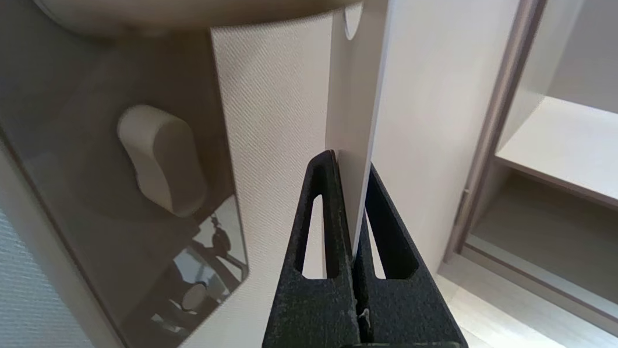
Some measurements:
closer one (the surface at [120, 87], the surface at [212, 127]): surface at [120, 87]
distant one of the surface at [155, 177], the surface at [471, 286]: surface at [471, 286]
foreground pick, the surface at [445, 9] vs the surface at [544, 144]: surface at [445, 9]
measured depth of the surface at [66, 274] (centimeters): 13.6
